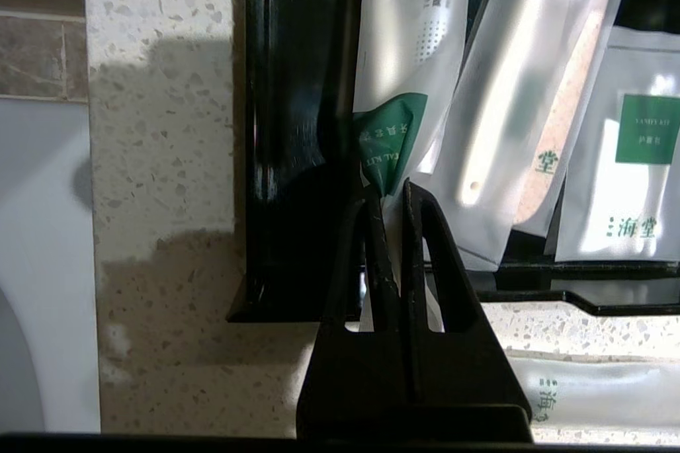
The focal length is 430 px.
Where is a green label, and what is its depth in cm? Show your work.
Pixel: (397, 103)
Edge pixels: (368, 181), (395, 97)
Apparent size = sqrt((395 - 368)**2 + (181 - 97)**2) = 88 px
True size ~ 3.1 cm
Depth = focal length * true size / apparent size = 430 * 3.1 / 88 = 15.1 cm
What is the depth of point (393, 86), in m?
0.150
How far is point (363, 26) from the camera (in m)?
0.155
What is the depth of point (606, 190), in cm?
18.0
